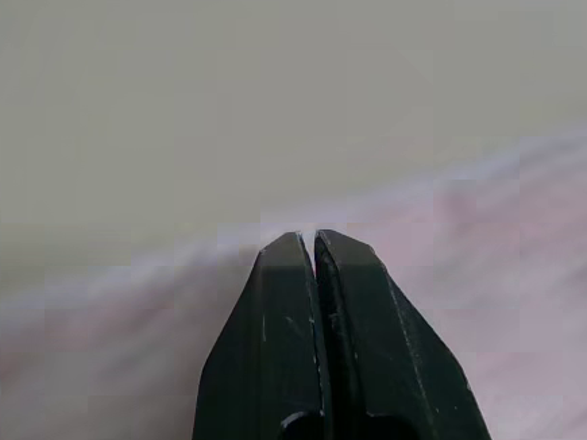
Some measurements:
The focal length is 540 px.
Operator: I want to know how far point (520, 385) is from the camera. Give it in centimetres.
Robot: ~10.4 cm
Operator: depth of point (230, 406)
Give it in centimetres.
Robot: ~6.1 cm
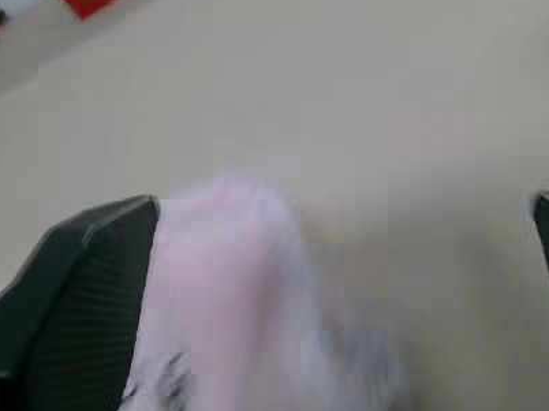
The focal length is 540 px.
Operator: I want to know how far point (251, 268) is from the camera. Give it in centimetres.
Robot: ~17.1 cm
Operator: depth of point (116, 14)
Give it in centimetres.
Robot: ~41.9 cm
